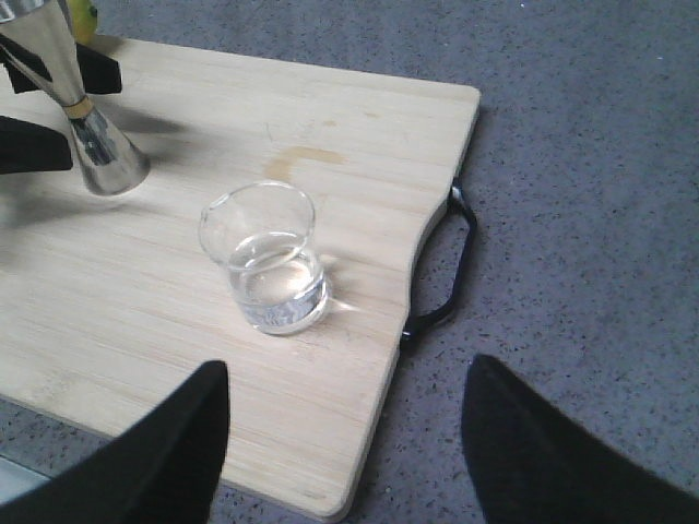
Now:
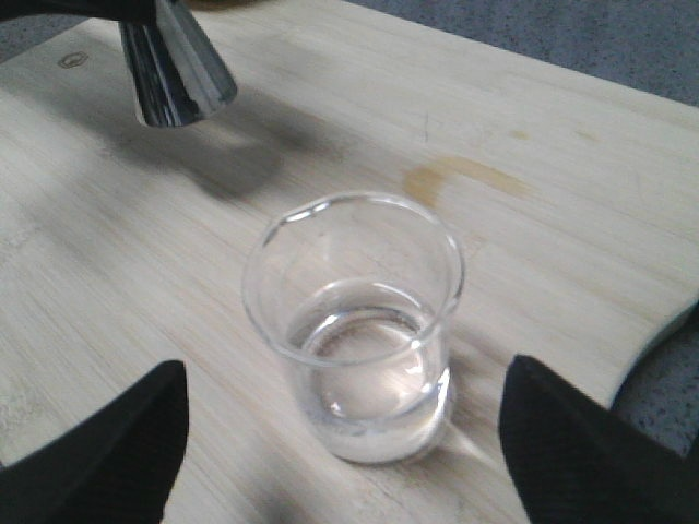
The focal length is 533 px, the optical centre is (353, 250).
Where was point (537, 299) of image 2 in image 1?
[364, 220]
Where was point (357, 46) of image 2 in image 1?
[198, 81]
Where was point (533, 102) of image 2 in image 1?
[333, 98]
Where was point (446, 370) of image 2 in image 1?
[322, 272]
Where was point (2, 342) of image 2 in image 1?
[19, 352]
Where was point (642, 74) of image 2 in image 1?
[400, 62]
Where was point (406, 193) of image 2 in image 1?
[269, 179]
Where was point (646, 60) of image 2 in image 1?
[400, 51]
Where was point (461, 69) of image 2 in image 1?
[280, 84]
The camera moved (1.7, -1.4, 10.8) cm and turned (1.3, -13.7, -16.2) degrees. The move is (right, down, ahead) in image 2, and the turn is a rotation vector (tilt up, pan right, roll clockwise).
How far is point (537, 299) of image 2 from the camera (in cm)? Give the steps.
Same point in image 1: (364, 220)
Lens distortion: small
Corrected for the turn = (364, 220) rotated by (-1.3, 13.7, 16.2) degrees = (499, 254)
Disparity in y = 254 − 299 = -45 px
Pixels from centre = 254 − 250 = 4 px
Depth = (focal length × move down − pixels from centre × move ahead) / disparity = (533 × (-1.4) − 4 × 10.8) / (-45) = (-746.2 − 43.2) / (-45) = -789.4 / (-45) = 17.5 cm
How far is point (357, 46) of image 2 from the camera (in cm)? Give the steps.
Same point in image 1: (198, 81)
Lens distortion: small
Corrected for the turn = (198, 81) rotated by (-1.3, 13.7, 16.2) degrees = (378, 81)
Disparity in y = 81 − 46 = 35 px
Pixels from centre = 81 − 250 = -169 px
Depth = (focal length × move down − pixels from centre × move ahead) / disparity = (533 × (-1.4) − (-169) × 10.8) / 35 = (-746.2 − (-1825.2)) / 35 = 1079 / 35 = 30.8 cm
